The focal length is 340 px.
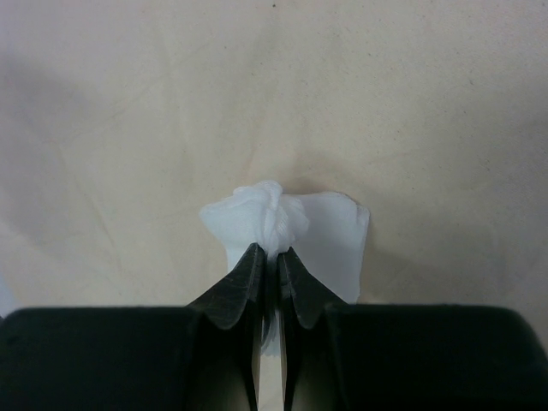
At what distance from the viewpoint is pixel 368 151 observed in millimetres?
154

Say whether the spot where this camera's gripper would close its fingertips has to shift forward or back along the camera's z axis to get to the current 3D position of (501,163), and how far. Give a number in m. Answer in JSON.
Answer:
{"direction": "back", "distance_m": 0.020}

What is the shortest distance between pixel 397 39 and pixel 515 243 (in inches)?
3.75

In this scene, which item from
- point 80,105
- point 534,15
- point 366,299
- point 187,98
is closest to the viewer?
point 534,15

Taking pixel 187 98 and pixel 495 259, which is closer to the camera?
pixel 495 259

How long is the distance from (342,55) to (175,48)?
105mm

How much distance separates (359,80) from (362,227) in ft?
0.22

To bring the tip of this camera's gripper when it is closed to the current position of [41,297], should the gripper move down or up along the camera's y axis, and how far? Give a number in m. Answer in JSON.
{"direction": "down", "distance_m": 0.076}

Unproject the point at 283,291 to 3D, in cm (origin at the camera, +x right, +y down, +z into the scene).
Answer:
(0.3, 2.3, 9.1)

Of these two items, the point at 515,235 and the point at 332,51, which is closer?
the point at 515,235

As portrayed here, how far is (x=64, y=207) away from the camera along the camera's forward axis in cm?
28.7

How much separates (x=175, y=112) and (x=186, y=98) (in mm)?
12

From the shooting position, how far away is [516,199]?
0.422 ft

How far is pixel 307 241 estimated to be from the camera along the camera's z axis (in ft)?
0.50

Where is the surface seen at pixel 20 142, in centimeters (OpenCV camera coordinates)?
(-23.1, -5.7, 30.6)

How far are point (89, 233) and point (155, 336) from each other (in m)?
0.28

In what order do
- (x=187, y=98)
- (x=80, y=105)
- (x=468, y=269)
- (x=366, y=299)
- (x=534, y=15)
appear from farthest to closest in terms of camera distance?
1. (x=80, y=105)
2. (x=187, y=98)
3. (x=366, y=299)
4. (x=468, y=269)
5. (x=534, y=15)

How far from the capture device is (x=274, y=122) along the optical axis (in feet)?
0.57

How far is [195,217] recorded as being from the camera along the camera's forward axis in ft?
0.70

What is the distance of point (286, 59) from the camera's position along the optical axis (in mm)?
166

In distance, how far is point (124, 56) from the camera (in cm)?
22.1

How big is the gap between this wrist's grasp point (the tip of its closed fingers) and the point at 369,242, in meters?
0.05

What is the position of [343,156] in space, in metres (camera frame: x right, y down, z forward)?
(0.034, -0.023, 0.160)

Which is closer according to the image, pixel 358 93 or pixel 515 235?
pixel 515 235

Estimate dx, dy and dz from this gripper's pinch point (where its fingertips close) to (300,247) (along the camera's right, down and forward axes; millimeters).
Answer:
(16, 1, 3)

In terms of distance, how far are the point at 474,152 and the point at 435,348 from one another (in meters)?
0.13

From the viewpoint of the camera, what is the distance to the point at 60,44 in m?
0.25
